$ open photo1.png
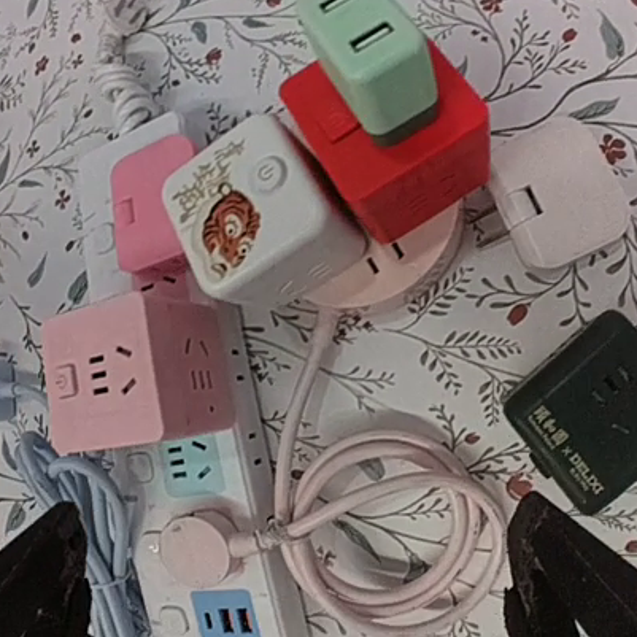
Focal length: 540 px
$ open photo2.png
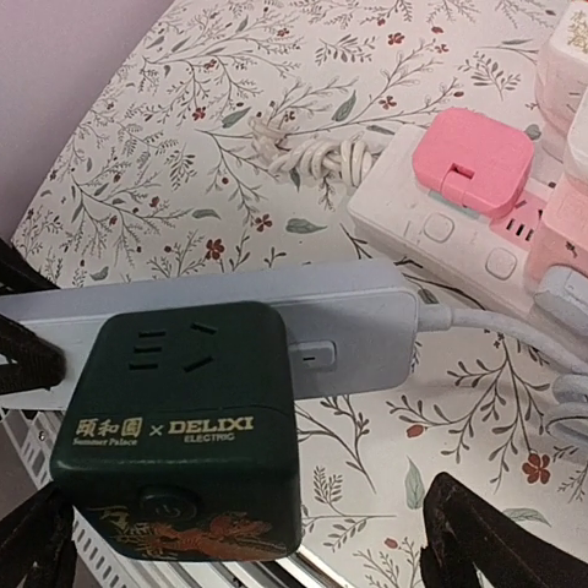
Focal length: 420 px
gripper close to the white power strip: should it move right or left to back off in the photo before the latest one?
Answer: Right
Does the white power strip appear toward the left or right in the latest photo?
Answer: Right
